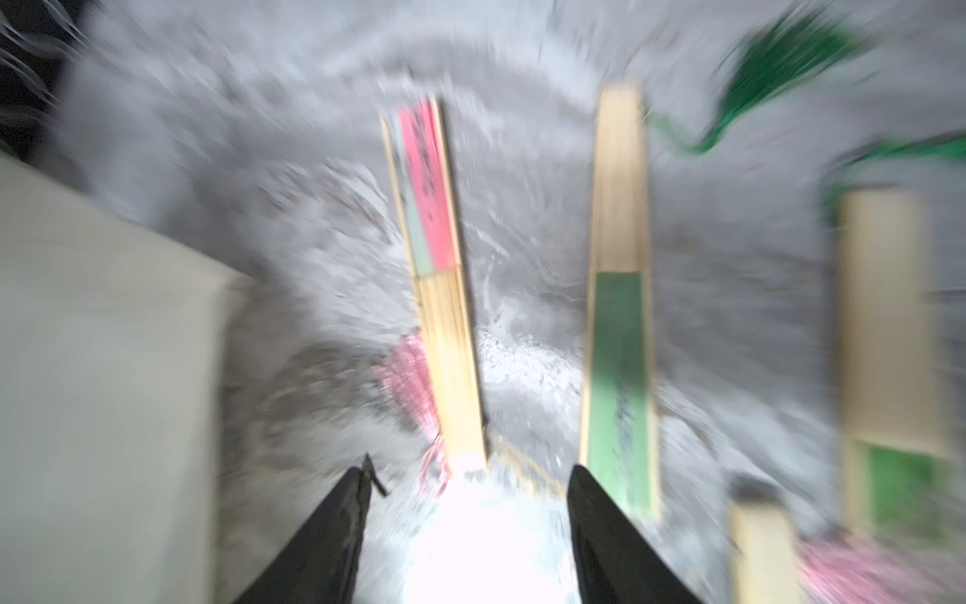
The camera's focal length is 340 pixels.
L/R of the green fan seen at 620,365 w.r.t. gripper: right
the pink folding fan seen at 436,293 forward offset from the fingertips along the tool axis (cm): 12.2
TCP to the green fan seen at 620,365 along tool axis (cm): 7.8
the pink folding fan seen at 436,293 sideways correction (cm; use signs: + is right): -2.3
